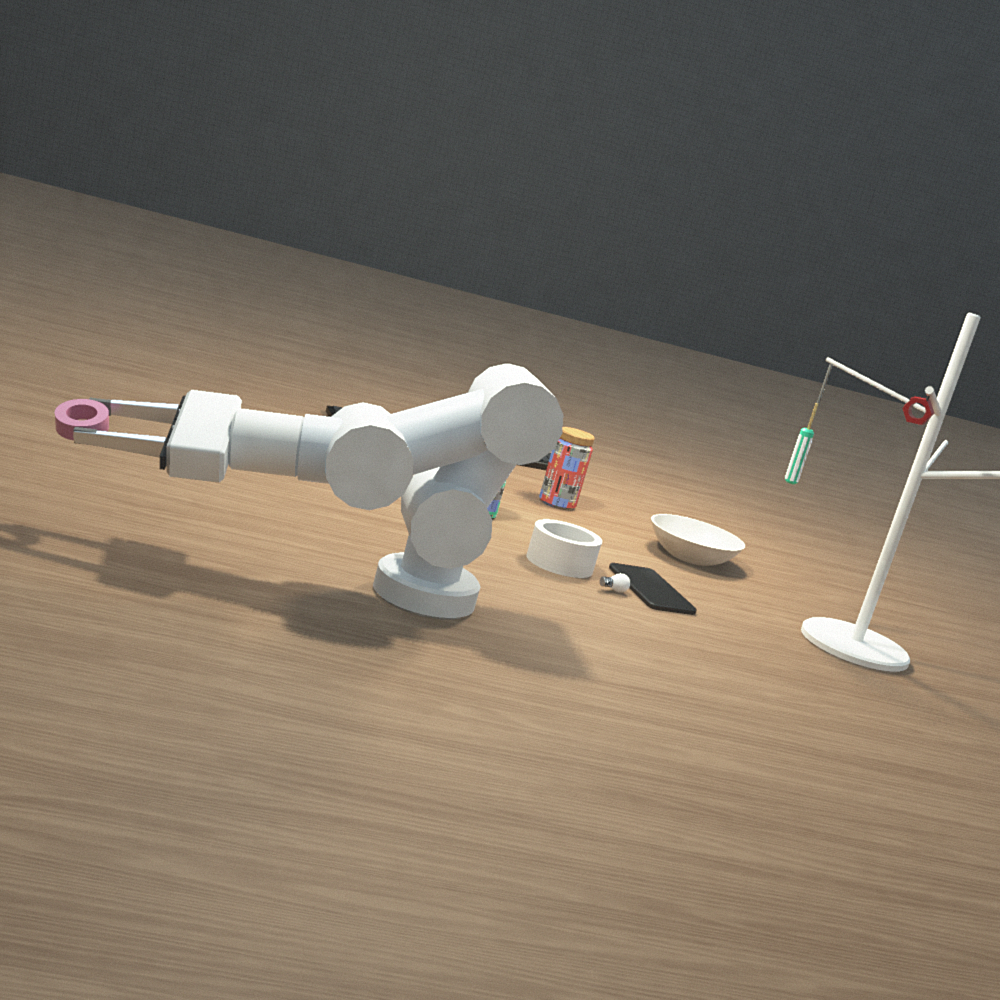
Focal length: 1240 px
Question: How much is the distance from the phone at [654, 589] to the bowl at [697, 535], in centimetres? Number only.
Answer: 32

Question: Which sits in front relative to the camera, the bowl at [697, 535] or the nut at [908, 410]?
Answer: nut

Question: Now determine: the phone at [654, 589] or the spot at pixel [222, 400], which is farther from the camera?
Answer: phone at [654, 589]

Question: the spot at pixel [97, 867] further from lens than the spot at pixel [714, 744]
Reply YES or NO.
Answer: NO

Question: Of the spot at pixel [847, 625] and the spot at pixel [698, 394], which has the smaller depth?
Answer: spot at pixel [847, 625]

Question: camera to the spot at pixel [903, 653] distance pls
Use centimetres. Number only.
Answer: 171

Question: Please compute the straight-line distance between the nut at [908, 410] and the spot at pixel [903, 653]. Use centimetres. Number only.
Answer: 36

